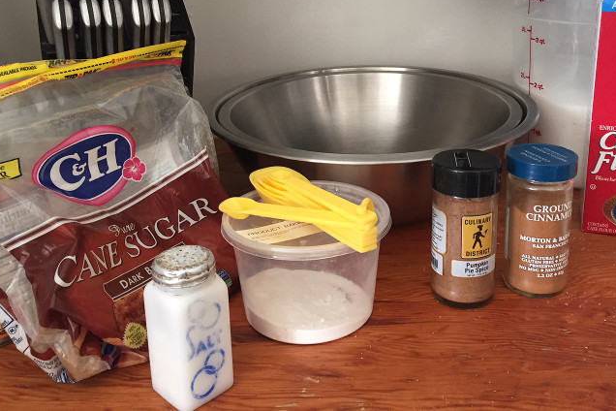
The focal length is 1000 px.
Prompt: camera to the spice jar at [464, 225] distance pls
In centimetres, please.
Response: It's roughly 80.6 centimetres from the lens.

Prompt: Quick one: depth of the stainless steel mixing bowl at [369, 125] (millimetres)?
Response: 1107 millimetres, roughly.

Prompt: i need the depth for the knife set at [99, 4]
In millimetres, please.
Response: Depth: 839 millimetres.

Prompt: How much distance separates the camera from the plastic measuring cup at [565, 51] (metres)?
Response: I'd estimate 1.013 metres.

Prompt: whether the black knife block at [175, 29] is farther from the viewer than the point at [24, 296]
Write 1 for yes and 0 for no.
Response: 1

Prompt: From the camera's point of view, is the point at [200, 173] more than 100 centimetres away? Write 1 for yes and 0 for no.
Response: 0

